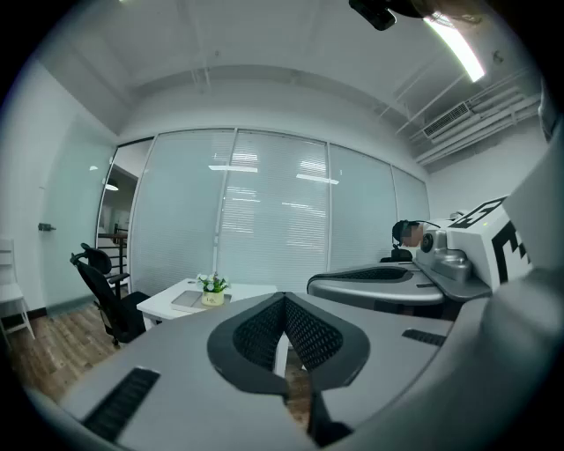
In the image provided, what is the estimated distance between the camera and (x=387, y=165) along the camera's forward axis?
1.57 metres

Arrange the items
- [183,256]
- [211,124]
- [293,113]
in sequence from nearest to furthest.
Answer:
[183,256] → [211,124] → [293,113]

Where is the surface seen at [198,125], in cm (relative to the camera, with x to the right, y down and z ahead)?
(-102.6, -125.6, 124.3)

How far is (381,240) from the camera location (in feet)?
4.66

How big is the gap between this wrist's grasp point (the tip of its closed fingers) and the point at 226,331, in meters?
0.07

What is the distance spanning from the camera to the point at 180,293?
687 mm

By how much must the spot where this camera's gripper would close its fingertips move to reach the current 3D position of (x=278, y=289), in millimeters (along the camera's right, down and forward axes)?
(-47, 548, 1105)

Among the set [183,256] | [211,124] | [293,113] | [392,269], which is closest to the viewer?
[392,269]

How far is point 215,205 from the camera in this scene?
120.8cm

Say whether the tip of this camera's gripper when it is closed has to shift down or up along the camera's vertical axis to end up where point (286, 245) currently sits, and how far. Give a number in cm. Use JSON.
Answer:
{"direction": "down", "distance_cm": 12.2}

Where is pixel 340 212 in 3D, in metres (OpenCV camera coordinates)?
(0.634, -0.157, 1.371)

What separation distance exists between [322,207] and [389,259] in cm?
104.9

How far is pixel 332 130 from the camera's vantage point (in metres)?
1.49

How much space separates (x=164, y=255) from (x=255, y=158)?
139.3 centimetres

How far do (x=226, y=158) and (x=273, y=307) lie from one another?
1.53 metres

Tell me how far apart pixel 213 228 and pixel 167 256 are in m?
0.59

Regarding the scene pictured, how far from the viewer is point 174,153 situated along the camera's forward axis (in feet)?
3.89

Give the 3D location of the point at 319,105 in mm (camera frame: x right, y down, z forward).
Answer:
(553, -1811, 1524)

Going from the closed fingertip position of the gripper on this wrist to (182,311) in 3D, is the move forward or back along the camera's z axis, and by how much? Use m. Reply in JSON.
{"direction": "forward", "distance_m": 0.398}

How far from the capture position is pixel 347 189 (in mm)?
1416

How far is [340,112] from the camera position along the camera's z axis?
1.56 metres

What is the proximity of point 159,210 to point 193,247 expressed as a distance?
58.3cm

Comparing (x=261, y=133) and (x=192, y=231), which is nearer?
(x=192, y=231)

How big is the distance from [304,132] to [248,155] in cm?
75.2

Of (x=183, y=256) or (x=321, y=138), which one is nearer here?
(x=183, y=256)

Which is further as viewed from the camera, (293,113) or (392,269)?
(293,113)

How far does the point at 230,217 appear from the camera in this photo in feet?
4.03
